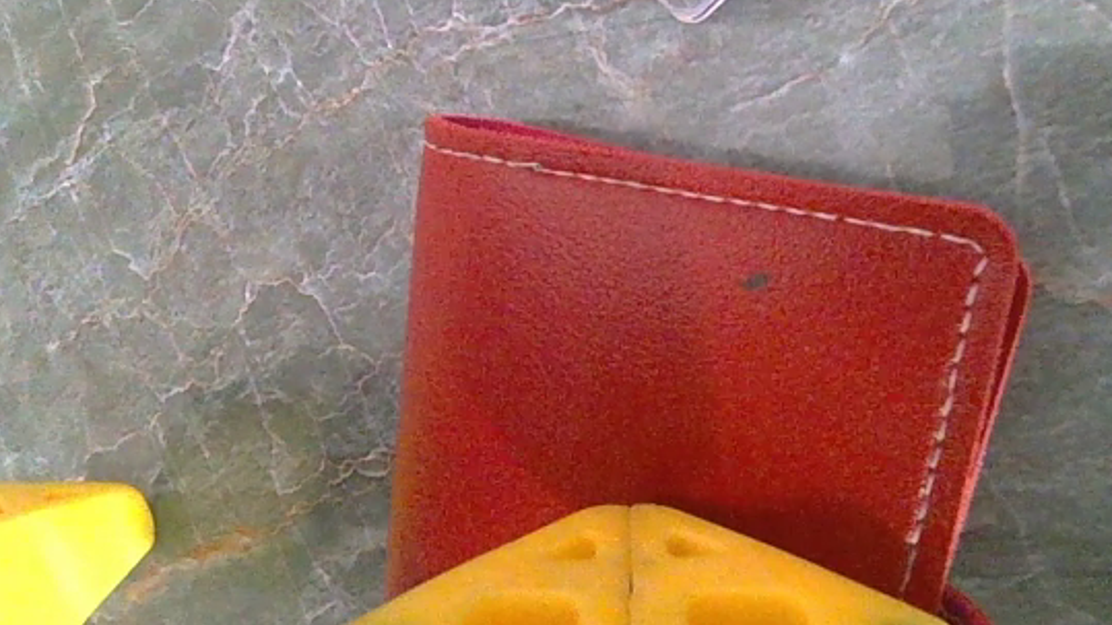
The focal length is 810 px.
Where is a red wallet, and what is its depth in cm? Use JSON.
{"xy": [762, 353], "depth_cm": 8.7}
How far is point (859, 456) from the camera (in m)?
0.09
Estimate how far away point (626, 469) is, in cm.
9.4
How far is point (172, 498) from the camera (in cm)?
16.6
